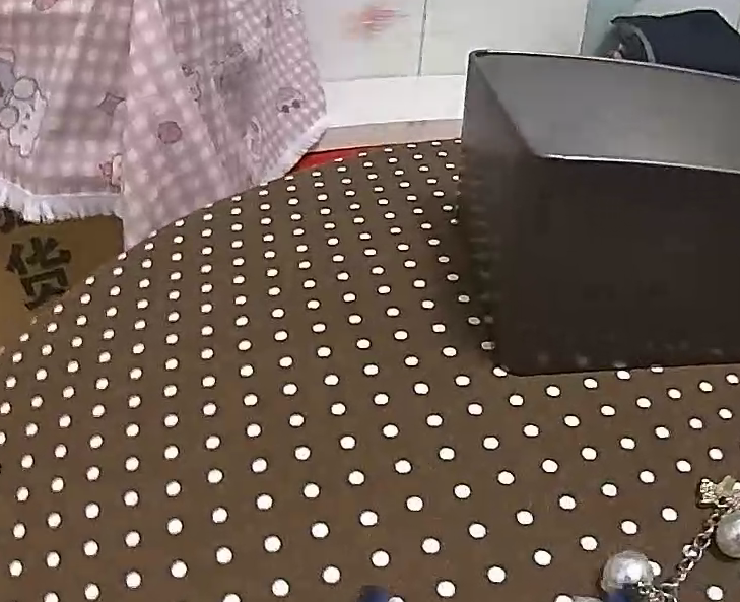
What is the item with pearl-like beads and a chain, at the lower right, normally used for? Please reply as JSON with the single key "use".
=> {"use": "decoration or jewellery"}
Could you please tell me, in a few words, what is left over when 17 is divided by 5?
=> A remainder of 2
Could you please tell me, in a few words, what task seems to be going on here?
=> Unclear, perhaps tidying jewellery
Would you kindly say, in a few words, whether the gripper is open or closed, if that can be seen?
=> Can't tell from this view
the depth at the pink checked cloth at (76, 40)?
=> 0.554 meters.
